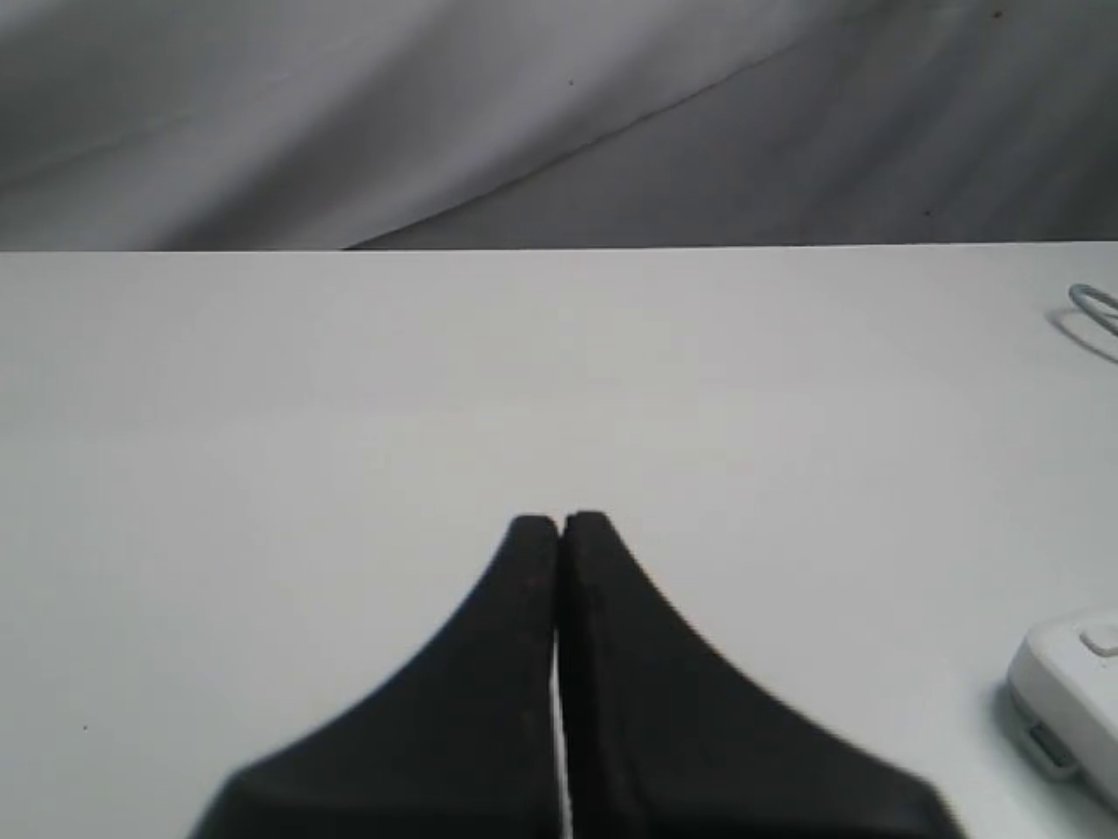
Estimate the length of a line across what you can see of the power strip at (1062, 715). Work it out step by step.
True size ≈ 5.4 cm
Endpoints: (1062, 619), (1062, 780)
Size in pixels = 780 - 619 = 161 px
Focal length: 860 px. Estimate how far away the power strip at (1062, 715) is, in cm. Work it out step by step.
Distance from the camera = focal length · true size / size in pixels = 860 · 5.4 / 161 = 28.8 cm
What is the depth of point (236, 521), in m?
0.40
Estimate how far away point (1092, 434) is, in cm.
48.0
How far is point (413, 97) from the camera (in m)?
0.85
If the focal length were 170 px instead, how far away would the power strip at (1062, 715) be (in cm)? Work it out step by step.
Distance from the camera = focal length · true size / size in pixels = 170 · 5.4 / 161 = 5.7 cm
